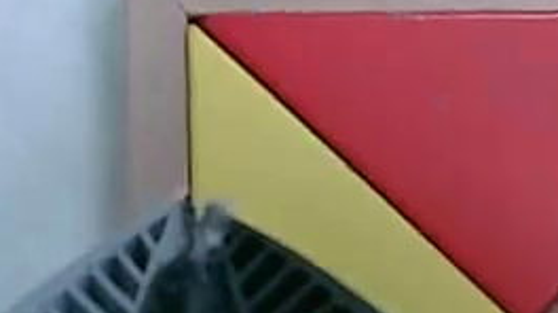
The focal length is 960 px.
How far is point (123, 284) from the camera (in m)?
0.113
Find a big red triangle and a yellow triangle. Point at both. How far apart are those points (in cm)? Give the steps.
Big red triangle: pixel (485, 130), depth ≈ 13.9 cm
Yellow triangle: pixel (315, 214), depth ≈ 13.6 cm
Offset in the image plane ≈ 2.7 cm
Depth offset = 13.9 - 13.6 = 0.3 cm
Distance = sqrt(offset in the image plane^2 + depth offset^2) = sqrt(2.7^2 + 0.3^2) = 2.7 cm
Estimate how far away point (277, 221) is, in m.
0.136
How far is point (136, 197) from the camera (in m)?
0.138
